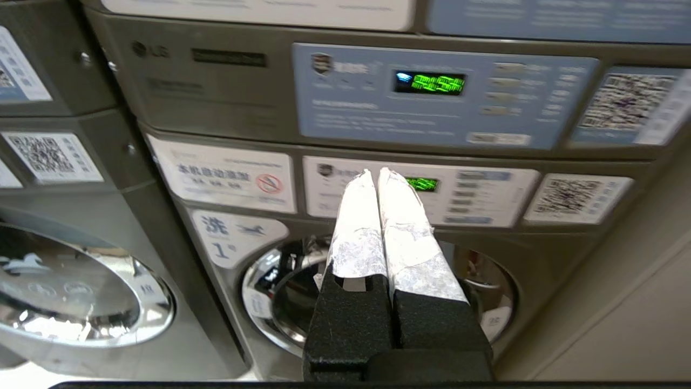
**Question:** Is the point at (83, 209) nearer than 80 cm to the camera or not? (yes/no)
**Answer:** Yes

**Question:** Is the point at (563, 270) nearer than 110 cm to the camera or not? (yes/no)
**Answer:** Yes

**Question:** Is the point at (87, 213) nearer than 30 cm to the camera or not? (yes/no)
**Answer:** No

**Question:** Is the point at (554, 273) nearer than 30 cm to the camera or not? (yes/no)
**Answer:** No

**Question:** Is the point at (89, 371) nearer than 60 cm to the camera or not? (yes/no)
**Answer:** No

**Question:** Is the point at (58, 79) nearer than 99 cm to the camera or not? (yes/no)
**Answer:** Yes

